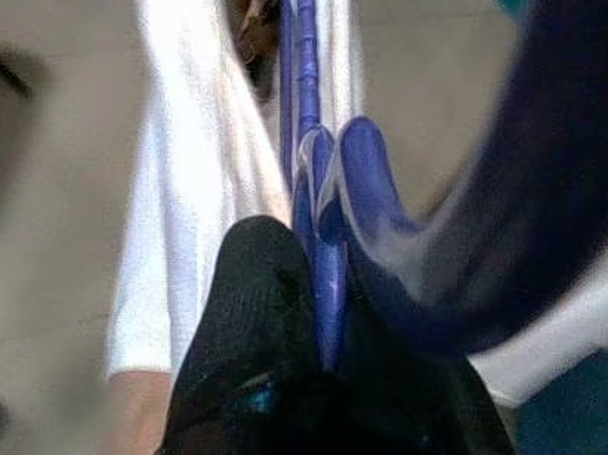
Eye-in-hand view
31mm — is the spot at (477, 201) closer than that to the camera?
No.
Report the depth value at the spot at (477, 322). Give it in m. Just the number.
0.076
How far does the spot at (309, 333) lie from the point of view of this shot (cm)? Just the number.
6.9
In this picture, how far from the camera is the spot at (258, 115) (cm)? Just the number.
13.5
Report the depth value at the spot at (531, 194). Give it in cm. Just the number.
6.8
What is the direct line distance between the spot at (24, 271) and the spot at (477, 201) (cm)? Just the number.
96.2
